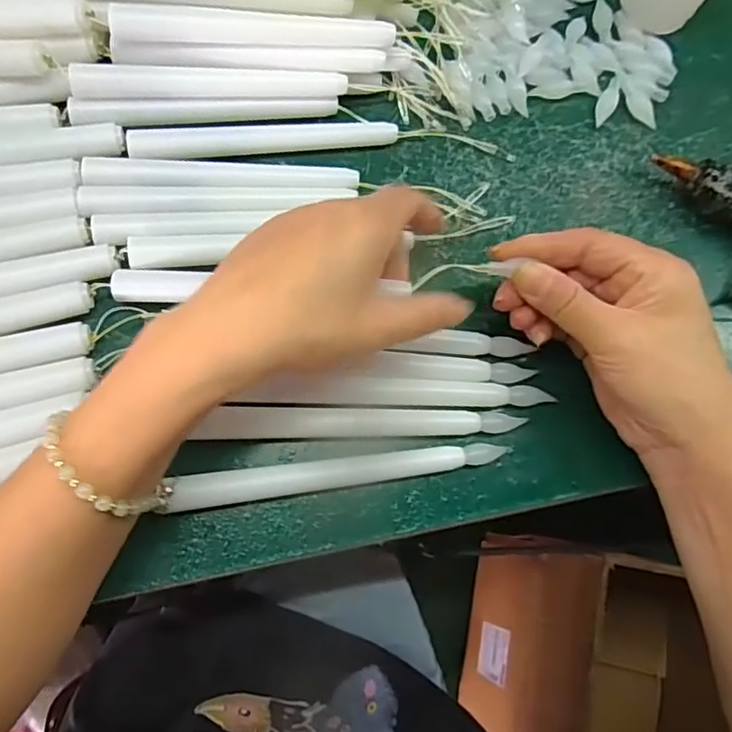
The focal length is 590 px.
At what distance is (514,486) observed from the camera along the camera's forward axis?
1.018 ft

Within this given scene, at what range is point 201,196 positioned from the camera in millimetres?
315

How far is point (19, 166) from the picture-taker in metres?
0.30

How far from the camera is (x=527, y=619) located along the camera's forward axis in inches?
32.75

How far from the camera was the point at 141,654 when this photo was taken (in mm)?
468

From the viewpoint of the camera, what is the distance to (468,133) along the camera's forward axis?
1.162 ft

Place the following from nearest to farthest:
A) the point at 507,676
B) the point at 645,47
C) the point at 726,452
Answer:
1. the point at 726,452
2. the point at 645,47
3. the point at 507,676

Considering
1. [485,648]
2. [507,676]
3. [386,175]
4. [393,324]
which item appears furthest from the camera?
[485,648]

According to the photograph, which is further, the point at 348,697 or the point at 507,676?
the point at 507,676

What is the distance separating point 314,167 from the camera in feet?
1.08

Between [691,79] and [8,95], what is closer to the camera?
[8,95]

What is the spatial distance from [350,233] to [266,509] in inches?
5.71

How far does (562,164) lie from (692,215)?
0.251 feet

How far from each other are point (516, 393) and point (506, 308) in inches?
1.87

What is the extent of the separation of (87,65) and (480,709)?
0.94m

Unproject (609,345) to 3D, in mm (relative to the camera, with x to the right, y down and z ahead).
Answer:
(102, -9, 273)

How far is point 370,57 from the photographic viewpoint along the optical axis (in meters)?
0.32

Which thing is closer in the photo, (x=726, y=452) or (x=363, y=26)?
(x=726, y=452)

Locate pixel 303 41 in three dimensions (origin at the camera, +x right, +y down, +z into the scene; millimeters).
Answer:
(-37, -176, 319)

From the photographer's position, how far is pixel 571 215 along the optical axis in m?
0.35

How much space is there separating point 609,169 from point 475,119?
82 mm

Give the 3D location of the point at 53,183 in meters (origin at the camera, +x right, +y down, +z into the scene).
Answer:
(-0.169, -0.098, 0.294)

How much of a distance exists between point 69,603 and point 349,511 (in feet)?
0.44
